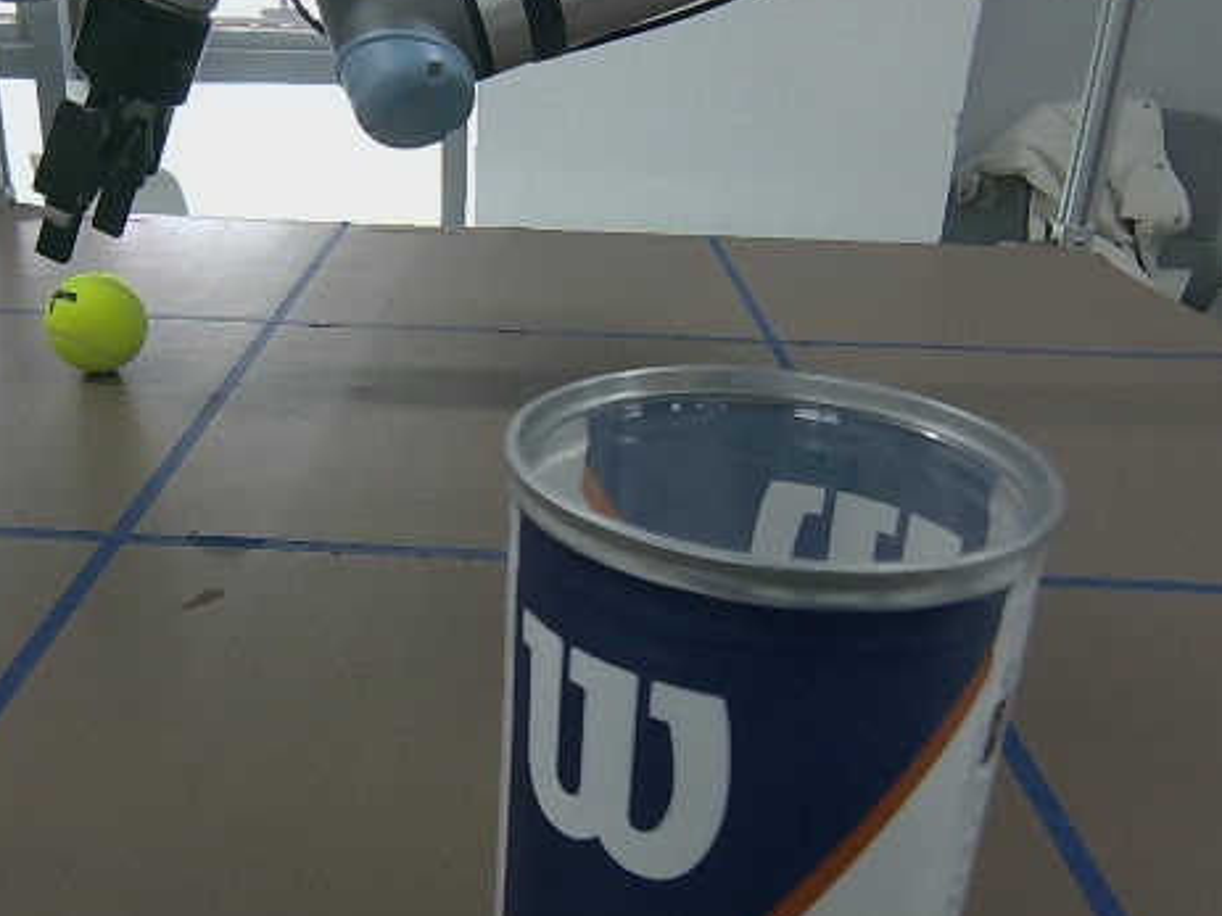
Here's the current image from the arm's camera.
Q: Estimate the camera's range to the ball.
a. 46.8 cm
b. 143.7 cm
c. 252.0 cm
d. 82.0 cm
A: d
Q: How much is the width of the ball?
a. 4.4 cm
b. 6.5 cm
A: b
